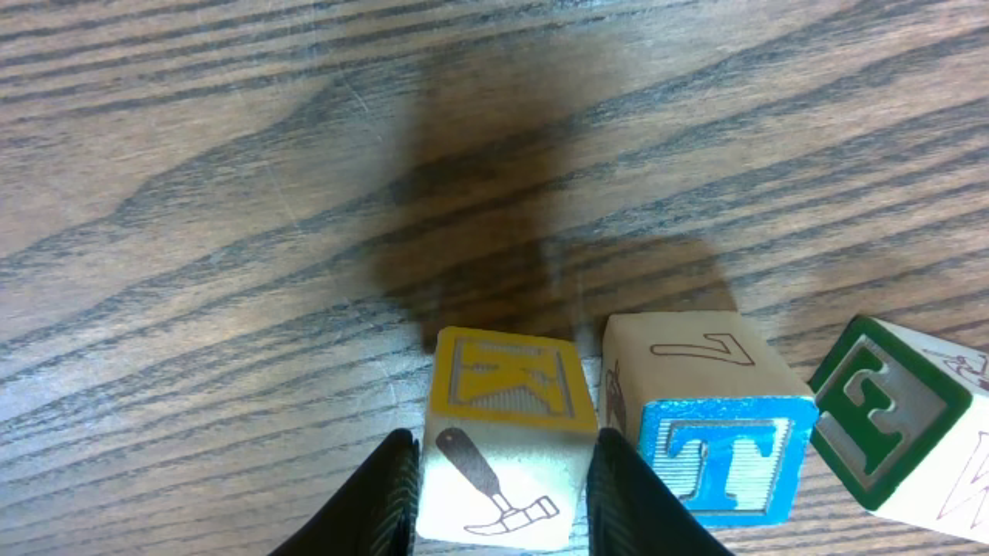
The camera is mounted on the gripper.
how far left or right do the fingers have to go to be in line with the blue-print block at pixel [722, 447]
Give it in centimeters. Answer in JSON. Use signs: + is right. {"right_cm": 3.9}
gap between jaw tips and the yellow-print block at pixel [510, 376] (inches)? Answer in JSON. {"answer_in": 0.6}
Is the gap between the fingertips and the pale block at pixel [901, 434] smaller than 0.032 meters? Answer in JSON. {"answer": false}
